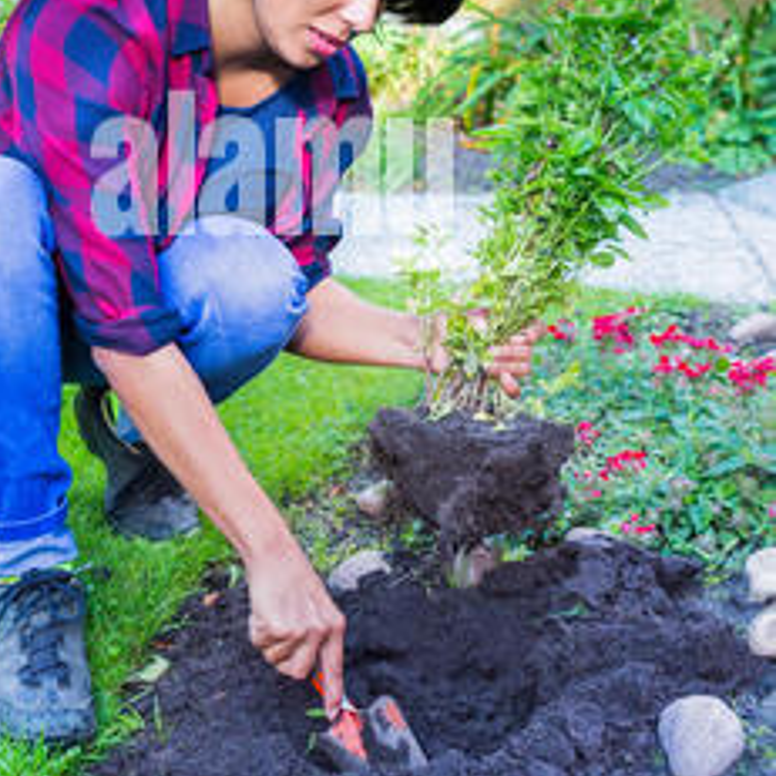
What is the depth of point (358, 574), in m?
2.309
